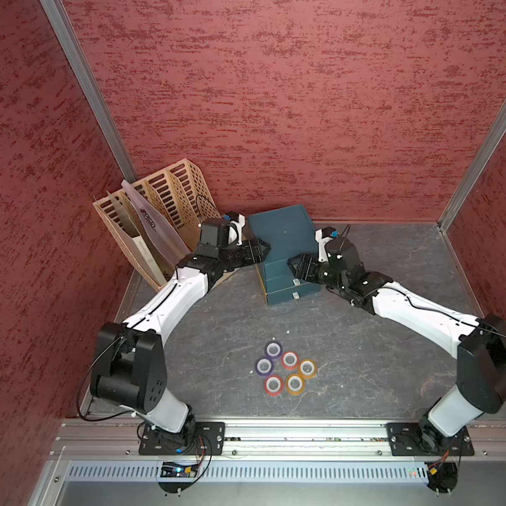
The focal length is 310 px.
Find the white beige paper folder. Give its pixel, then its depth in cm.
(133, 232), 78.6 cm
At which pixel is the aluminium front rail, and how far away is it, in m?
(283, 441), 0.768 m
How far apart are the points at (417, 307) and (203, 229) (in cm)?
45.8
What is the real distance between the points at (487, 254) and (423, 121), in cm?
48.8
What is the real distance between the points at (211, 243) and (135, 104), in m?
0.553
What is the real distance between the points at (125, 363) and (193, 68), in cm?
75.4
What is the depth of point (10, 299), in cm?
62.8
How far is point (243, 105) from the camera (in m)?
0.901
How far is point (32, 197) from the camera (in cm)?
68.6
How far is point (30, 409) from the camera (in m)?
0.677
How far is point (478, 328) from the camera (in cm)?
48.0
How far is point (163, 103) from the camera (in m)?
0.903
